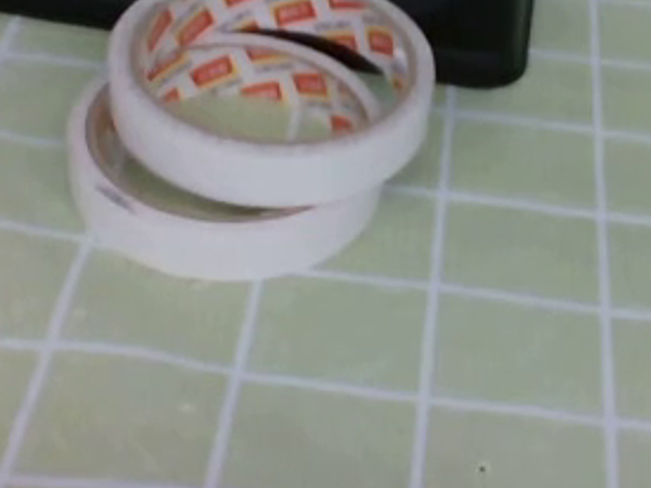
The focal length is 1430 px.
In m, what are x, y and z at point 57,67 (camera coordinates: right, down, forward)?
(-0.086, -0.057, 0.468)

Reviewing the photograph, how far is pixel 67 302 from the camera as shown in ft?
1.302

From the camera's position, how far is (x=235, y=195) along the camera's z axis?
0.402m

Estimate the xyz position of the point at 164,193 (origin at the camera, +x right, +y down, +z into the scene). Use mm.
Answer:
(-46, -15, 417)

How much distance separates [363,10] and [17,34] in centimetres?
11.5

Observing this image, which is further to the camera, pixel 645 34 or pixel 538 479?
pixel 645 34

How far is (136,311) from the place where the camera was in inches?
15.61

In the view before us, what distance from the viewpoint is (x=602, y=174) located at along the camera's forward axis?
0.458 metres

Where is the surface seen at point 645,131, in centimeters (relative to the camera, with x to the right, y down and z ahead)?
(10.7, -3.8, 47.5)

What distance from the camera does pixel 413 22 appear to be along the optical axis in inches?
18.59

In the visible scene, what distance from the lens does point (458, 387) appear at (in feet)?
1.276

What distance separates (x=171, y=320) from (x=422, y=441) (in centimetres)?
7.6

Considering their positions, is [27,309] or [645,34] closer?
[27,309]

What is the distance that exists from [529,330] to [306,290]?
2.52 inches

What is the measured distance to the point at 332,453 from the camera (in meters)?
0.370

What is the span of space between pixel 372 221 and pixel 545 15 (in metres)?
0.135

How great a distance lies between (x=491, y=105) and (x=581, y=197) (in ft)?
0.163

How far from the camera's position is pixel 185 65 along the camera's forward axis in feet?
1.511

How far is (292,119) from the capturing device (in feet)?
1.526

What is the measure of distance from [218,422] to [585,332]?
10.9 cm
